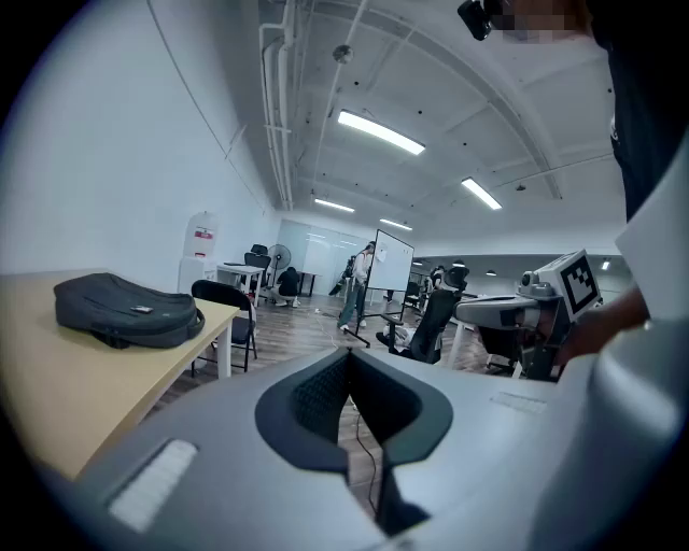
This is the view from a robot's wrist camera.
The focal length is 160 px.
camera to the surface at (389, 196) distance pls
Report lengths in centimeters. 441.1
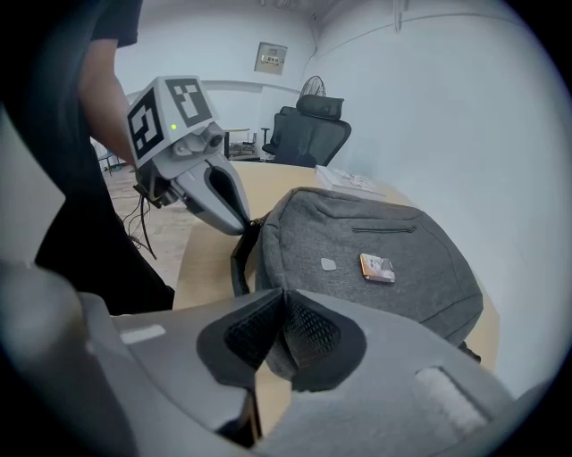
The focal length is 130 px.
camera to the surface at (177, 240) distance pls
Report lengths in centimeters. 102.8
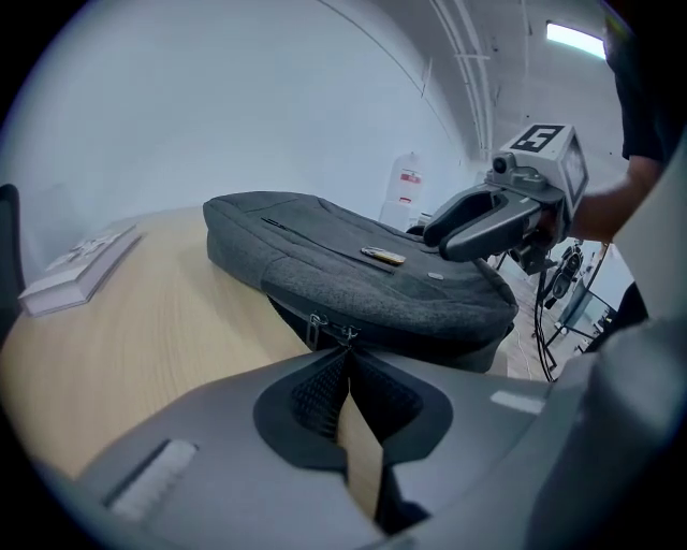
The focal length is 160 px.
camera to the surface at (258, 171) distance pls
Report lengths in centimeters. 65.6
